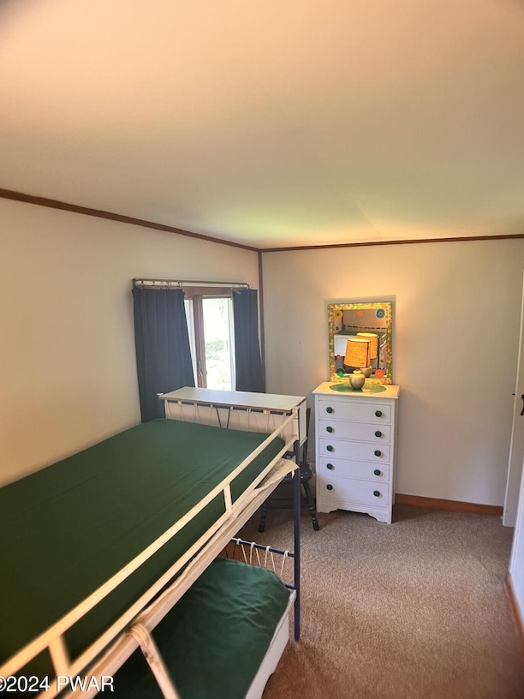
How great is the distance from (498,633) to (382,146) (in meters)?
2.46

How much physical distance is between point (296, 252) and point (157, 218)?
1665 mm

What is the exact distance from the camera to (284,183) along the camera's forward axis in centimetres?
147

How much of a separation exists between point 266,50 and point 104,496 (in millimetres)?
1419

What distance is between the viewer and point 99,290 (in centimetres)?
205

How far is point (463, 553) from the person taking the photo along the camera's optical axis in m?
2.70

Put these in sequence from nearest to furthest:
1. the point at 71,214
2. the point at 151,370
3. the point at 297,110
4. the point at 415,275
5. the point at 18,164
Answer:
the point at 297,110
the point at 18,164
the point at 71,214
the point at 151,370
the point at 415,275

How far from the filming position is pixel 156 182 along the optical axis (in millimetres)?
1465

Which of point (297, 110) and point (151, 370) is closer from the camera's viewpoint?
point (297, 110)

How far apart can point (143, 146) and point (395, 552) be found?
114 inches

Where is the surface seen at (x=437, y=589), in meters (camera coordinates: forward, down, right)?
(2.37, 1.48, 1.08)

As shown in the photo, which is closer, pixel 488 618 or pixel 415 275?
pixel 488 618

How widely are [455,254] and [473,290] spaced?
12.5 inches

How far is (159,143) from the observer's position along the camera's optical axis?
107 cm

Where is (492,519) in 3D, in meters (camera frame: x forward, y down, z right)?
(3.10, 1.37, 1.86)

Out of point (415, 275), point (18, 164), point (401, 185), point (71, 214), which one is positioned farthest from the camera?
point (415, 275)

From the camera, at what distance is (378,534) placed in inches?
116

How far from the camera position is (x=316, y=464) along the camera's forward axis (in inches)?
128

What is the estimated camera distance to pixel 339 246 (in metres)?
3.42

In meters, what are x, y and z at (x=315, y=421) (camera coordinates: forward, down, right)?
(3.23, 0.61, 0.45)

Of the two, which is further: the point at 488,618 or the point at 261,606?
the point at 488,618

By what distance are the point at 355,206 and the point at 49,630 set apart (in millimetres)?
1897

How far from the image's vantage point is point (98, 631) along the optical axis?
2.93 feet
